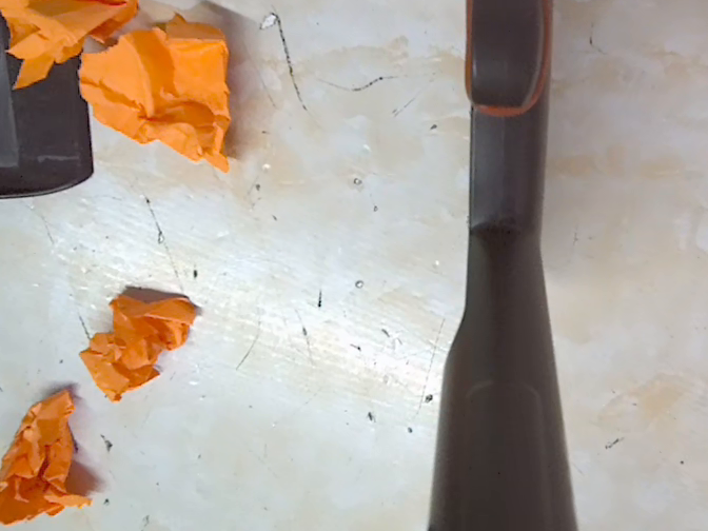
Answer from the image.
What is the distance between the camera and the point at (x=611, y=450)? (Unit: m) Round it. 0.29 metres
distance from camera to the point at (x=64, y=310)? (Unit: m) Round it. 0.32 metres
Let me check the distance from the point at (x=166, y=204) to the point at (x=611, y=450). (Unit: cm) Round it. 20 centimetres
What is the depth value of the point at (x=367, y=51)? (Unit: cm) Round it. 27 centimetres
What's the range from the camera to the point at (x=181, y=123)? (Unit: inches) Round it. 11 inches
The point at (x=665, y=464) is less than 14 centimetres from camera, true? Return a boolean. False
